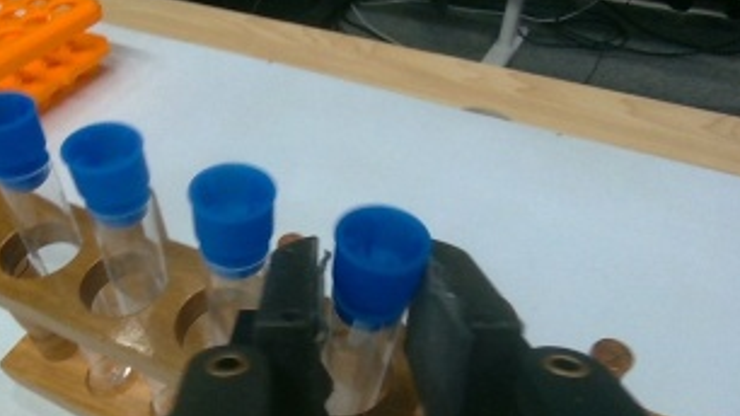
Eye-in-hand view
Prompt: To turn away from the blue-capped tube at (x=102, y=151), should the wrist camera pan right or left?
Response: right

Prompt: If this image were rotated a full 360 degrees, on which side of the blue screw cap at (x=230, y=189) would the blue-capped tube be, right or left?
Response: left

